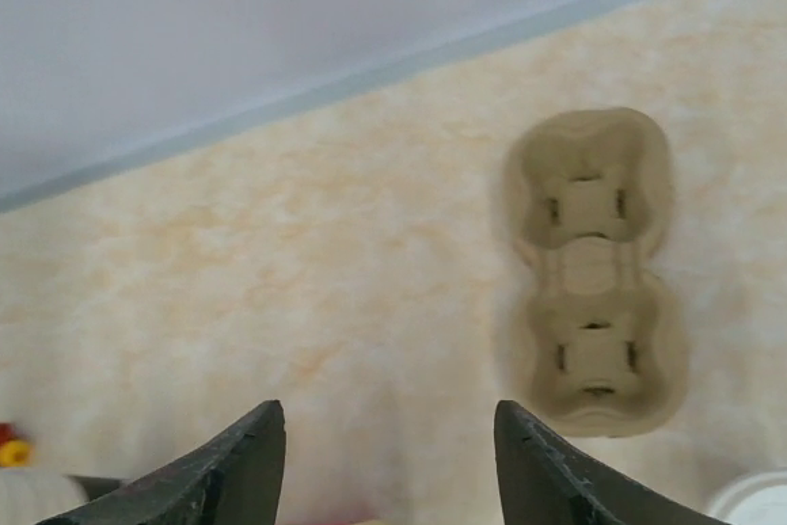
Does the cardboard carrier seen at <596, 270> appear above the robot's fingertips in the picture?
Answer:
yes
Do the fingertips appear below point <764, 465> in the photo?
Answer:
no
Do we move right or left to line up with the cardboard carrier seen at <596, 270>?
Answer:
right
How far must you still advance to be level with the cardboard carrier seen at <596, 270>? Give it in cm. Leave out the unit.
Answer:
18.9
